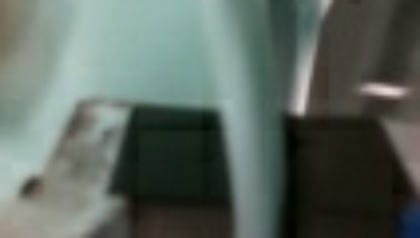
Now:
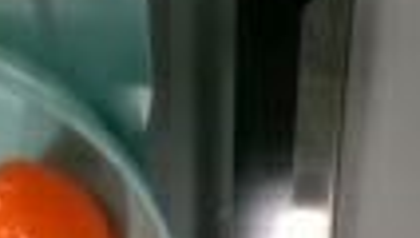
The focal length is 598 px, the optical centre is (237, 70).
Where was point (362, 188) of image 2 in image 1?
out of view
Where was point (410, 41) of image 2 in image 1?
out of view
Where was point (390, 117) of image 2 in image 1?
out of view
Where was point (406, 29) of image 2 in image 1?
out of view
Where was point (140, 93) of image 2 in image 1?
out of view
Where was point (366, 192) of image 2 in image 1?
out of view
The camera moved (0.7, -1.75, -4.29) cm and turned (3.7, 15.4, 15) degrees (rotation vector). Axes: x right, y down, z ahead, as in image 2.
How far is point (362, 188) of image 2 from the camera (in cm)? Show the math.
Same point in image 1: out of view, so can't triangulate
Estimated depth ≈ 22.2 cm
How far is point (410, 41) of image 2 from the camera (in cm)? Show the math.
Same point in image 1: out of view, so can't triangulate
Estimated depth ≈ 20.1 cm
